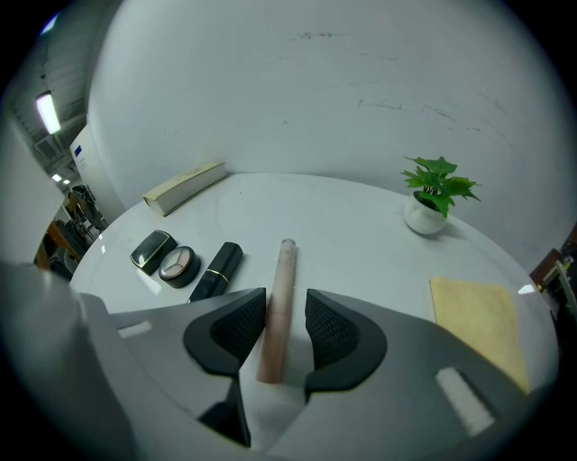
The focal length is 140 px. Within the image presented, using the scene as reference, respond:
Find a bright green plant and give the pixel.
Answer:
[437,180]

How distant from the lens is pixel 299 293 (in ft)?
0.379

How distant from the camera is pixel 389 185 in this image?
0.273 meters

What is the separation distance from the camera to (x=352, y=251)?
0.143 m

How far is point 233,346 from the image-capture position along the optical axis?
0.062 m

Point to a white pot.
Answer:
(425, 219)

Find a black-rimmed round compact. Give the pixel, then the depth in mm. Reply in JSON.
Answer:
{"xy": [178, 265], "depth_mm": 126}

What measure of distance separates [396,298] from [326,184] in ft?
0.783

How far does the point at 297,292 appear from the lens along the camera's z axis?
118mm

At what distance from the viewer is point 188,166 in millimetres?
440

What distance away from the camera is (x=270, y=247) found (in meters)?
0.159

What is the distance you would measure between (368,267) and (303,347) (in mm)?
96

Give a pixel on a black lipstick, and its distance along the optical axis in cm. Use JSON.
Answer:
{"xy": [216, 268], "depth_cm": 11.6}

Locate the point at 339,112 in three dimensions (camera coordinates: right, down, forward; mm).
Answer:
(104, -231, 221)

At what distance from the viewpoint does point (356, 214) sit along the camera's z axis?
19.1cm

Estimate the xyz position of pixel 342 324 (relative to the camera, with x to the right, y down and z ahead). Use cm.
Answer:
(3.0, 5.6, 6.4)

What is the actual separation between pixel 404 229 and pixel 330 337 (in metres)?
0.173

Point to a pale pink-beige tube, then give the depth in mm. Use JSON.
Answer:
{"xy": [279, 289], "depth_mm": 113}

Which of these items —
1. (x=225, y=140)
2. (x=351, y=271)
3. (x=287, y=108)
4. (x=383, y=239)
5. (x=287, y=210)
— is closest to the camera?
(x=351, y=271)

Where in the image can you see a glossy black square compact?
(151, 250)

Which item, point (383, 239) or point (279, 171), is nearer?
point (383, 239)

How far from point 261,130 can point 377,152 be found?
274mm
